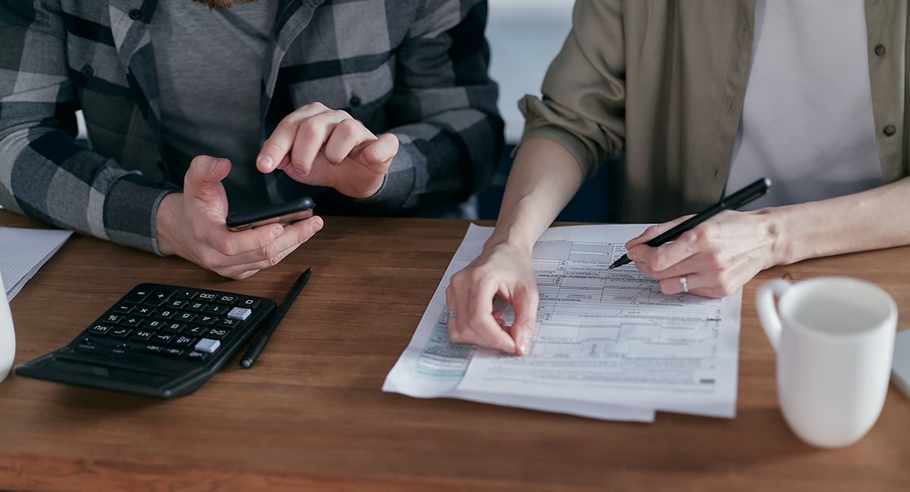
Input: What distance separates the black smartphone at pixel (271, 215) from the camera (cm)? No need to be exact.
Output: 71 cm
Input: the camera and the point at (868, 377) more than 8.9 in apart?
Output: yes
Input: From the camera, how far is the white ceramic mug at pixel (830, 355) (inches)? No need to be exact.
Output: 20 in
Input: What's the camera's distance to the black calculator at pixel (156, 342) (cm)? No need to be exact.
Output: 66 cm
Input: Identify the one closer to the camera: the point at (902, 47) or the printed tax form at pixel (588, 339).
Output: the printed tax form at pixel (588, 339)
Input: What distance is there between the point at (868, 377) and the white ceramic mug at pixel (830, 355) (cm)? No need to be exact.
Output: 3 cm
